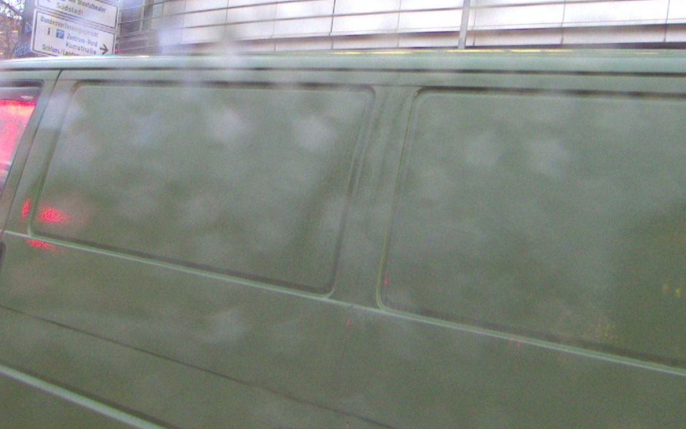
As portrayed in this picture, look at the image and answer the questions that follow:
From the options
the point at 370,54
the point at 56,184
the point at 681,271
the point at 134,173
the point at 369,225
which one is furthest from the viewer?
the point at 56,184

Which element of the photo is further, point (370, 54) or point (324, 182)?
point (370, 54)

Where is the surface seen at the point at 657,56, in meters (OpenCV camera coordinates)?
(0.66, -0.33, 1.40)

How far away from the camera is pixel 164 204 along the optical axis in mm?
1662

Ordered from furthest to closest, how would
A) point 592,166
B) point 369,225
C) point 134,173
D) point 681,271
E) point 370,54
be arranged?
point 134,173
point 370,54
point 369,225
point 592,166
point 681,271

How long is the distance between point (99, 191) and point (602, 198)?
4.71 ft

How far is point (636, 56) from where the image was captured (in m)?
1.47

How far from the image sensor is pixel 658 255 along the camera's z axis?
3.86ft

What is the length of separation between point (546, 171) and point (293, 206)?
22.3 inches

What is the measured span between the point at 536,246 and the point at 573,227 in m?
0.09

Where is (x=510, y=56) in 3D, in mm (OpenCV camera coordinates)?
(394, -363, 1533)

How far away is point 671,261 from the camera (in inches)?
46.1

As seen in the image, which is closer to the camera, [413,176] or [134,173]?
[413,176]

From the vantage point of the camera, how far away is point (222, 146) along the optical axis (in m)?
1.62

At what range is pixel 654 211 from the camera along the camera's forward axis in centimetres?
134

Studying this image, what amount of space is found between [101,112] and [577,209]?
1.45 meters

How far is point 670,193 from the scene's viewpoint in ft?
3.94

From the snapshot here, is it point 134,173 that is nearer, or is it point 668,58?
point 668,58

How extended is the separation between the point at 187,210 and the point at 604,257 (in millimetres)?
1093

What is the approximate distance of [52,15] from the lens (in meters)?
14.7

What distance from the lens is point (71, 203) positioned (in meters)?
1.94

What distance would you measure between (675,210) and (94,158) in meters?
1.59

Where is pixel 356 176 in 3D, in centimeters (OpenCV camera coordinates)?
(3, -8, 143)
